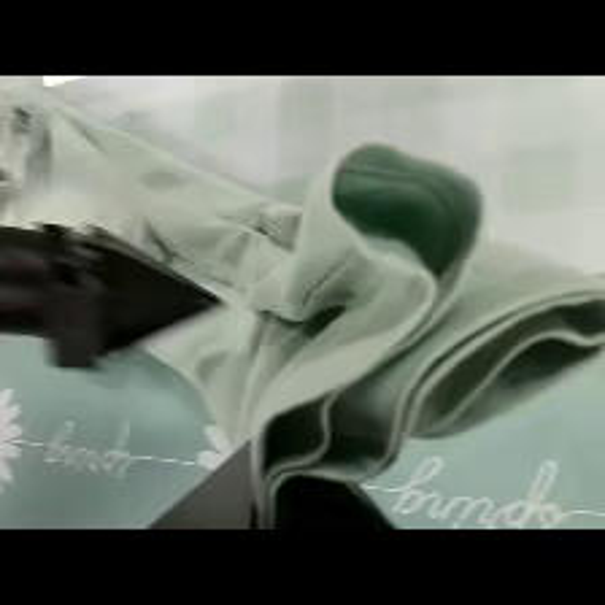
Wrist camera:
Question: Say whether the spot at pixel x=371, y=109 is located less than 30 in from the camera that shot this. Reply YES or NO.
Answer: YES

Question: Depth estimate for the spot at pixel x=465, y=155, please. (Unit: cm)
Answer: It's about 39.0 cm away.

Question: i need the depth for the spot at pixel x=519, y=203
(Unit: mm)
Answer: Looks like 372 mm.

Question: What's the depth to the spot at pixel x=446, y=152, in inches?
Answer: 15.6 in or so.

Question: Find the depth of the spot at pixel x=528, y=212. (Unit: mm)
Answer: Approximately 369 mm.

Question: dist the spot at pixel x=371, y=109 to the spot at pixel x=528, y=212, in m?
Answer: Approximately 0.129 m.

